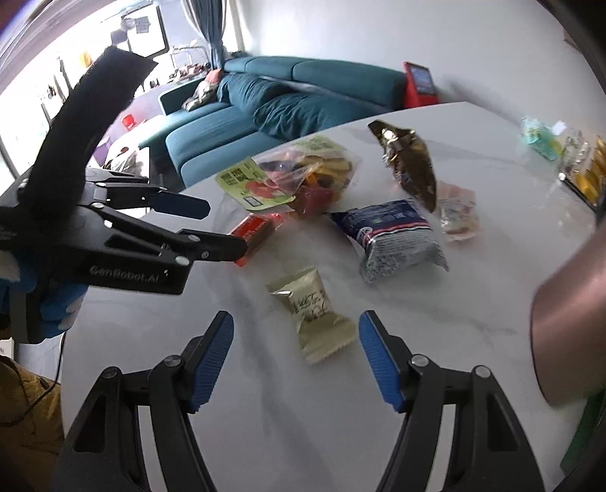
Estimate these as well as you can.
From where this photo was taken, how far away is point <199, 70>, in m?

2.041 m

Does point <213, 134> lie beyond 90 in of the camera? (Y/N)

N

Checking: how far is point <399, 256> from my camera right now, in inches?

6.1 in

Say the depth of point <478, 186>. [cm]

23.2 cm

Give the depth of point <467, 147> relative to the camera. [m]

0.293 m

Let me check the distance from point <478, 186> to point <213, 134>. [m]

1.418 m

